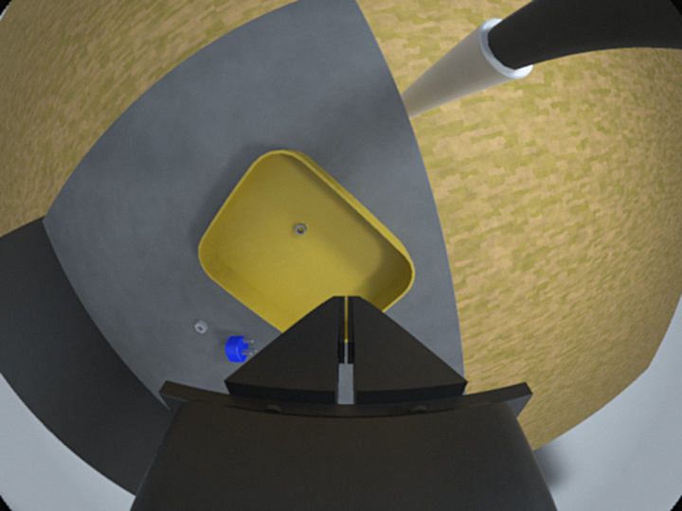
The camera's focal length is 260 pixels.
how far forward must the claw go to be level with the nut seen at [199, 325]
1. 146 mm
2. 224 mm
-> 2. 224 mm
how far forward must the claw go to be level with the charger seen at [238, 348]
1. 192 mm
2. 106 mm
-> 1. 192 mm
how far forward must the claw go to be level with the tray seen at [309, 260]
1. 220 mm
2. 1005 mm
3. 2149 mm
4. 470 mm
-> 1. 220 mm
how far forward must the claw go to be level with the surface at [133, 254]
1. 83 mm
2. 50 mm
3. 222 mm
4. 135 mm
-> 3. 222 mm
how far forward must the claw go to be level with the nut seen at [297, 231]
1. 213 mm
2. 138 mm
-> 1. 213 mm
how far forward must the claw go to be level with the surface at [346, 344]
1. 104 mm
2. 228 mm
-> 2. 228 mm
